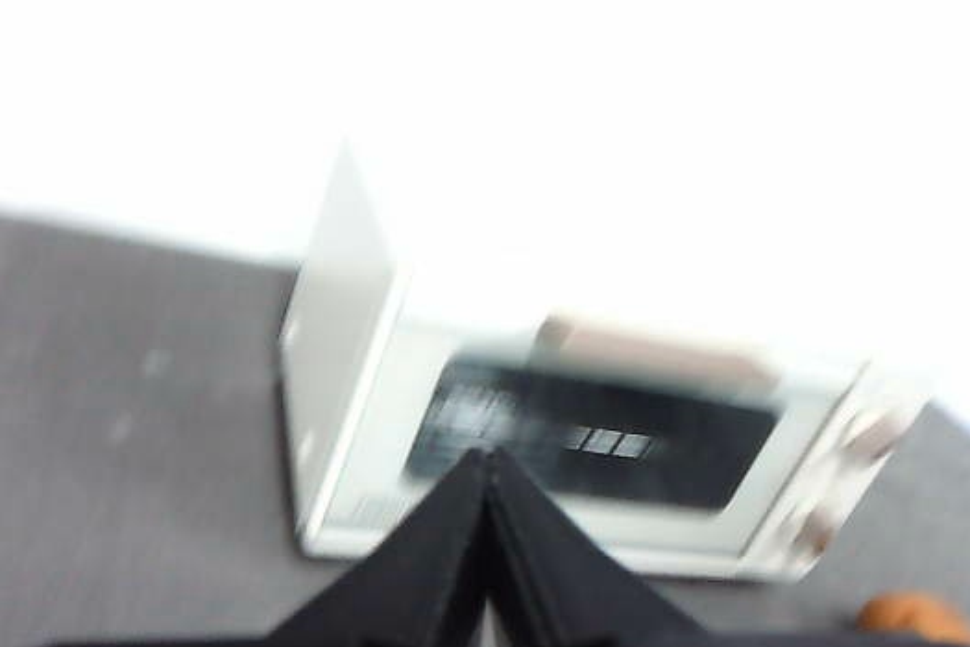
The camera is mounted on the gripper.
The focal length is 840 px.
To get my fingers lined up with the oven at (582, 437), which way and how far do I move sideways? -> right by 2 in
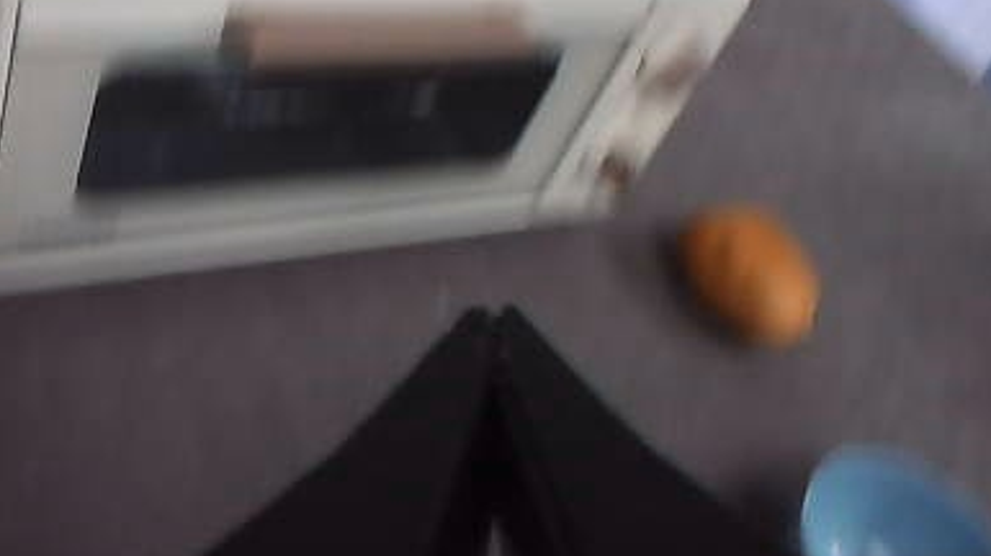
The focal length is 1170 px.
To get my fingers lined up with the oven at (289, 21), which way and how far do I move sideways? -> left by 3 in
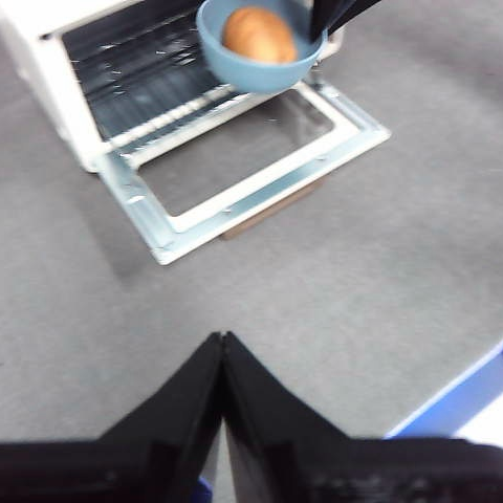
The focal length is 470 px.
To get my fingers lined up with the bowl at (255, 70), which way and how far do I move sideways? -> right by 1 in
